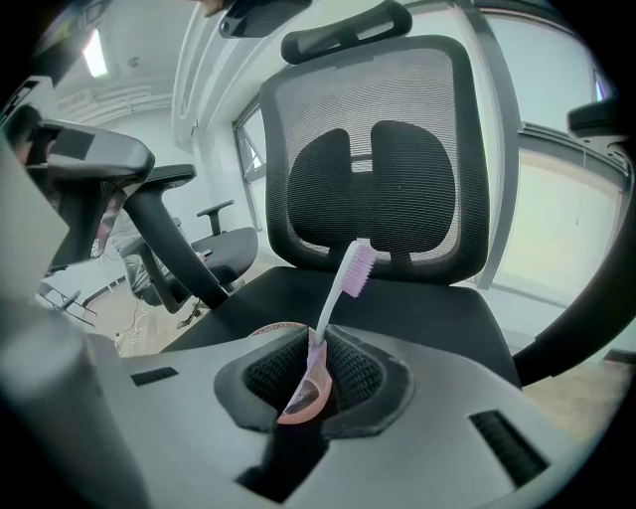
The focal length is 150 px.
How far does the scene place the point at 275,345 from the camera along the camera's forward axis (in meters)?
0.072

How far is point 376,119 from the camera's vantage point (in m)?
0.212

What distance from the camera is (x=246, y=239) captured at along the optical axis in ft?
2.313

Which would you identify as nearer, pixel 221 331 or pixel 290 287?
pixel 221 331

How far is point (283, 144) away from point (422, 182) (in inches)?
12.35

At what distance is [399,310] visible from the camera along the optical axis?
22.6 centimetres

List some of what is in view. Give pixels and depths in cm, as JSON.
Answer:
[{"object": "black chair seat", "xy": [418, 309], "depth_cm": 21.8}]

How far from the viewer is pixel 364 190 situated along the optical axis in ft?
0.838

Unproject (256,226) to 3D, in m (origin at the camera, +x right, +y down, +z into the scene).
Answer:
(-0.955, -0.403, 2.315)

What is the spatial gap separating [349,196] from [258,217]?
2.202m

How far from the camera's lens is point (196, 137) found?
1.716m

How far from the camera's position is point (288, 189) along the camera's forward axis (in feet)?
1.044

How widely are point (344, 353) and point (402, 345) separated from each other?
0.033 m

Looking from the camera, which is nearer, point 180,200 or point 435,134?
point 435,134

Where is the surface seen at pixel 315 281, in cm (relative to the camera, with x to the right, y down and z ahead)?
(-0.1, 7.1, 33.9)

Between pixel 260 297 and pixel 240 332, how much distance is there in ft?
0.286

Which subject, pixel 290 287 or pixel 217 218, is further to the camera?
pixel 217 218

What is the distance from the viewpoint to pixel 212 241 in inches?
29.77
